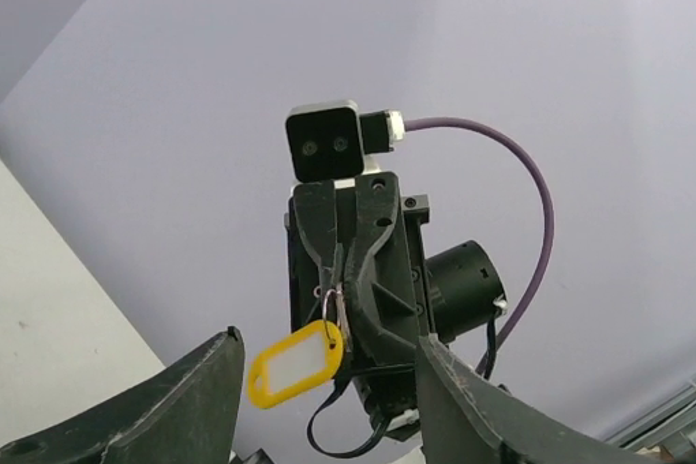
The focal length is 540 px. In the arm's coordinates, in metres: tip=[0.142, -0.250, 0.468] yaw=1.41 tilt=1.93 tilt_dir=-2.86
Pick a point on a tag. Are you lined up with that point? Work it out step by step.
Tag: at (296, 363)
Where the gripper would land if it went straight down: below the image
Error right in the image ~ 0.004 m
Error up in the image ~ 0.018 m
Image right, in the arm's axes = (cos(yaw), sin(yaw)) = (cos(1.41), sin(1.41)) = (0.160, 0.987)
Image up, in the arm's axes = (-sin(yaw), cos(yaw)) = (-0.987, 0.160)
Move = error right * image right + error up * image up = 0.004 * (0.160, 0.987) + 0.018 * (-0.987, 0.160) = (-0.017, 0.007) m
New position = tip + move = (0.142, -0.250) + (-0.017, 0.007) = (0.125, -0.243) m
Length of the move = sqrt((-0.017)**2 + 0.007**2) = 0.018 m
Lined up (within 0.02 m)? 0.018 < 0.02, so yes
